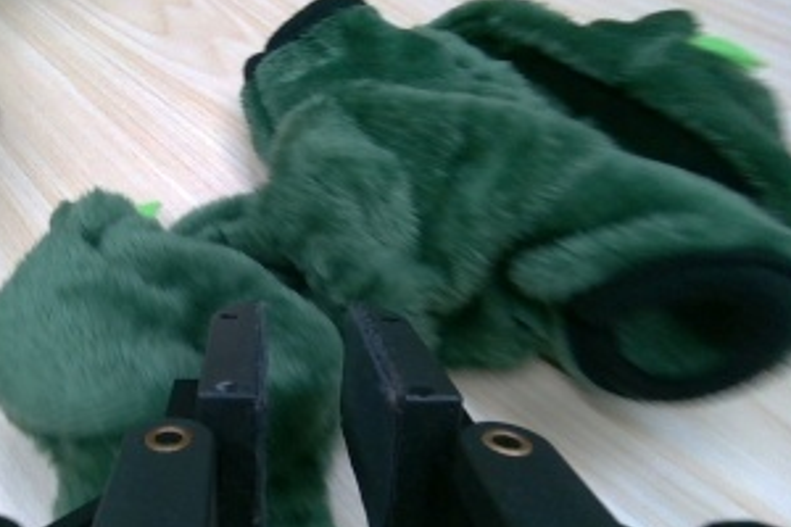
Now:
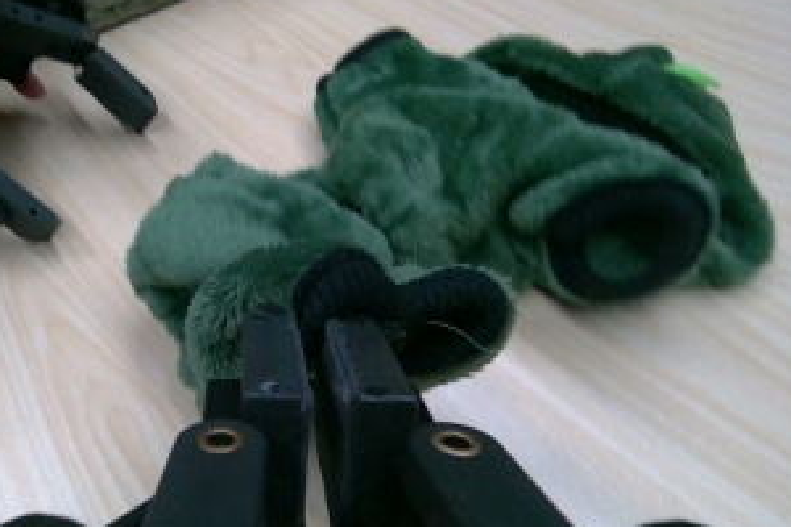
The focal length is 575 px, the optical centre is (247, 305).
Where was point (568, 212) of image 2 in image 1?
[602, 288]
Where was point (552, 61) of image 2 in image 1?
[550, 36]
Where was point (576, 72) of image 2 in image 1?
[585, 53]
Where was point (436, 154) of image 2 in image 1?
[408, 190]
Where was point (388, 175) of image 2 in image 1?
[343, 230]
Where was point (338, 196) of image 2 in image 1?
[273, 257]
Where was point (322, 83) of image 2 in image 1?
[252, 65]
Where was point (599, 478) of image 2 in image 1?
out of view
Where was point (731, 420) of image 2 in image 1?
out of view
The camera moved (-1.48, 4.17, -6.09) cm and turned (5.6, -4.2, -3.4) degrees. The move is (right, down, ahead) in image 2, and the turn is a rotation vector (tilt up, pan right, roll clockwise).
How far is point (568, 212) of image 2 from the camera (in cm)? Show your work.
In image 1: (602, 288)
Lens distortion: small
Without the rotation = (602, 288) rotated by (-5.6, 4.2, 3.4) degrees = (663, 368)
Disparity in y = 368 - 212 = 156 px
Pixels from centre = 368 - 305 = 63 px
Depth = (focal length · move down - pixels from centre · move ahead) / disparity = (575 · 4.17 - 63 · (-6.09)) / 156 = (2397.75 - (-383.67)) / 156 = 2781.42 / 156 = 17.8 cm
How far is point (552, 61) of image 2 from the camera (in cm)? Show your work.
In image 1: (550, 36)
Lens distortion: small
Without the rotation = (550, 36) rotated by (-5.6, 4.2, 3.4) degrees = (607, 111)
Disparity in x = 607 - 552 = 55 px
Pixels from centre = 607 - 247 = 360 px
Depth = (focal length · move right - pixels from centre · move ahead) / disparity = (575 · (-1.48) - 360 · (-6.09)) / 55 = (-851 - (-2192.4)) / 55 = 1341.4 / 55 = 24.4 cm
